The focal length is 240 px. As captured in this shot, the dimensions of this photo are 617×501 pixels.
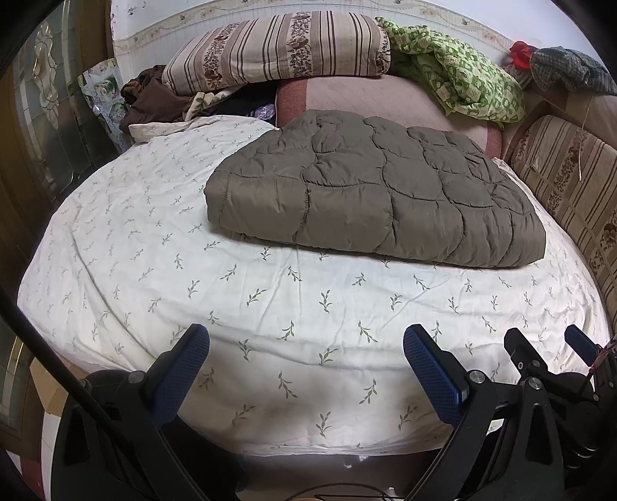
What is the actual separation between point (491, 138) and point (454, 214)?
0.676 metres

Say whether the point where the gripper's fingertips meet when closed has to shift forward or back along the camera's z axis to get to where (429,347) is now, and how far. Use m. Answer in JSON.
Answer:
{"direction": "back", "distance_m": 0.042}

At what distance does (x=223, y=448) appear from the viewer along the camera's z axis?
0.168 m

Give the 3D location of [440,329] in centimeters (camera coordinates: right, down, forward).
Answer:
(14.6, 7.8, 22.3)

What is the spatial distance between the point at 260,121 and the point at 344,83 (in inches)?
11.52

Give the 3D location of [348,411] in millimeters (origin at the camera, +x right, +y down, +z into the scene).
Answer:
(38, 138, 181)

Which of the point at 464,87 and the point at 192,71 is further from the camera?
the point at 192,71

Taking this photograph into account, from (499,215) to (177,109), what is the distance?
34.73 inches

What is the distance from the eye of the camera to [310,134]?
1.133 feet

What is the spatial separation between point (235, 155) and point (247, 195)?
0.364 ft

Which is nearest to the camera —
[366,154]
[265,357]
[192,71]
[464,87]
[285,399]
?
[285,399]

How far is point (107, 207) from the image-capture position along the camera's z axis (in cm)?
38.0

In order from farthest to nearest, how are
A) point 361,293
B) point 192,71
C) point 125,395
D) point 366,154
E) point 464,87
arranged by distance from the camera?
point 192,71 → point 464,87 → point 366,154 → point 361,293 → point 125,395

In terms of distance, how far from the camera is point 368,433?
170 mm

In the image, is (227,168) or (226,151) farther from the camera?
(226,151)

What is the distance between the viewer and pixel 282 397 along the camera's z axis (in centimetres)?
18.8

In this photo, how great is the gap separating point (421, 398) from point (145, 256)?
0.380 metres

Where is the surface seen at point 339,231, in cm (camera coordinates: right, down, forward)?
(3.7, -3.0, 26.6)

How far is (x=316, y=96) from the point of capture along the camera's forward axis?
597 mm

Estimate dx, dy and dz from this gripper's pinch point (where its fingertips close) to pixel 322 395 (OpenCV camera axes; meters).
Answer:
(0.014, 0.089, 0.058)

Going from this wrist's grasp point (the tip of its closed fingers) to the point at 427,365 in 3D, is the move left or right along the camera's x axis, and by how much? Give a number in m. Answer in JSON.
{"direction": "right", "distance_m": 0.051}

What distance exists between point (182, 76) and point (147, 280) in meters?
0.740

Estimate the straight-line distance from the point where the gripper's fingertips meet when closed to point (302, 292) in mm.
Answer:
130

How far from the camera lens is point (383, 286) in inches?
10.49

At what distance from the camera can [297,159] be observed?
0.298 meters

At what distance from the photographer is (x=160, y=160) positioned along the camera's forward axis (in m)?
0.527
